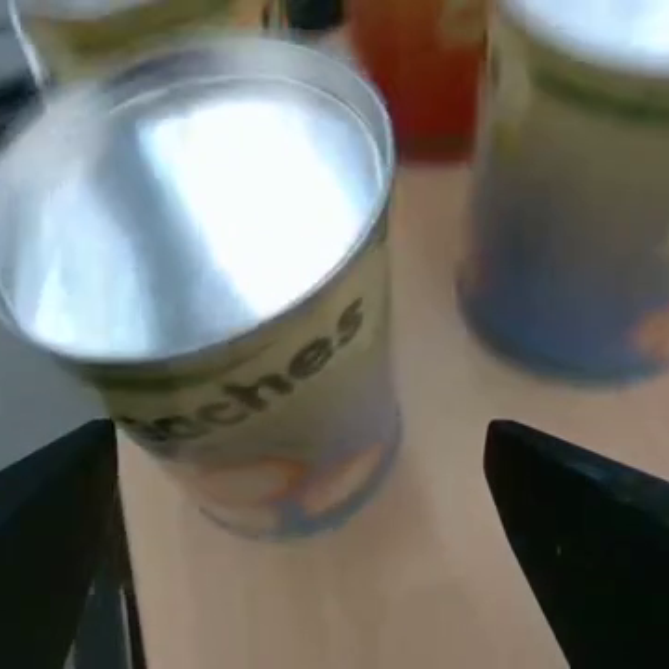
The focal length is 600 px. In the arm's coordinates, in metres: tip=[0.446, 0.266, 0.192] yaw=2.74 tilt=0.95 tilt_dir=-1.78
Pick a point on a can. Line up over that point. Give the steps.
Can: pixel (177, 223)
Going straight down, the gripper lands at: (313, 438)
Gap right in the picture ≈ -0.014 m
Gap up in the picture ≈ 0.022 m
Picture right, in the arm's axes = (cos(yaw), sin(yaw)) = (cos(2.74), sin(2.74)) = (-0.920, 0.391)
Picture up, in the arm's axes = (-sin(yaw), cos(yaw)) = (-0.391, -0.920)
Move = gap right × picture right + gap up × picture up = -0.014 × (-0.920, 0.391) + 0.022 × (-0.391, -0.920) = (0.004, -0.026) m
Target = tip + move = (0.446, 0.266) + (0.004, -0.026) = (0.450, 0.240) m
Distance to move = √(0.004² + (-0.026)²) = 0.026 m
Lined up before moving (within 0.02 m)? 0.026 ≥ 0.02, so no
